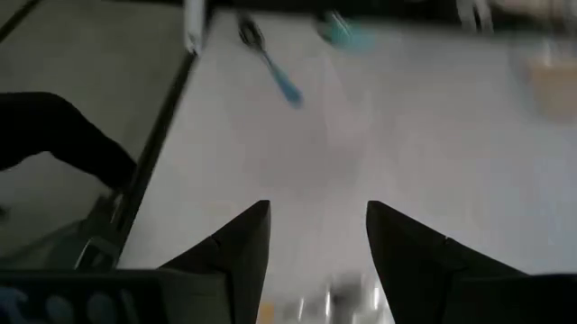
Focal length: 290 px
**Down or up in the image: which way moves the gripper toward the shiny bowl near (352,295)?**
down

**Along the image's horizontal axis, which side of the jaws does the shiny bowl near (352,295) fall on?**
right

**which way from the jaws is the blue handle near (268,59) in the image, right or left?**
left

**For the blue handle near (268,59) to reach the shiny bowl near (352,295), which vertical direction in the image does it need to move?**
down

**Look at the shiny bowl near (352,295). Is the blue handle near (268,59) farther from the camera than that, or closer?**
farther

